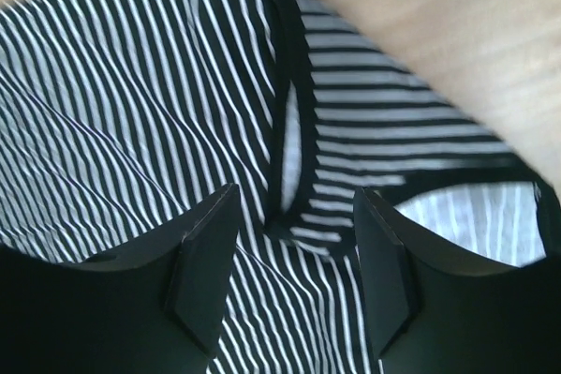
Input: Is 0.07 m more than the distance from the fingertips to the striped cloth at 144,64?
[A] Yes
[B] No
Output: [B] No
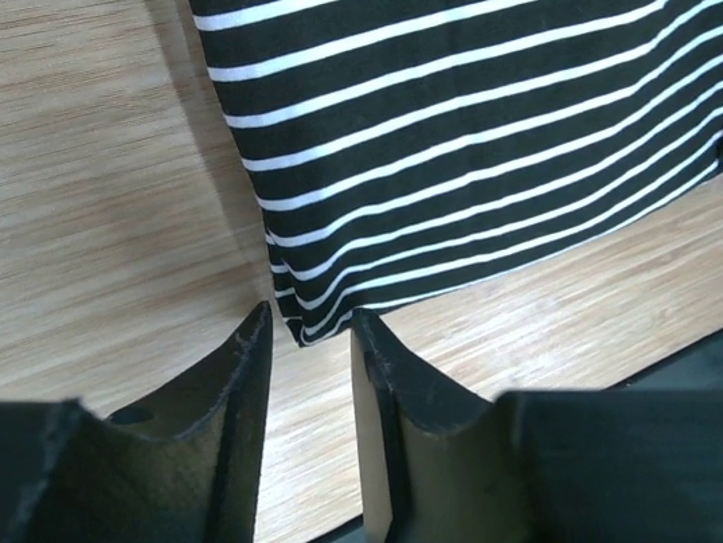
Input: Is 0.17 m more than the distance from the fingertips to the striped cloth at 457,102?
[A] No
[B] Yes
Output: [B] Yes
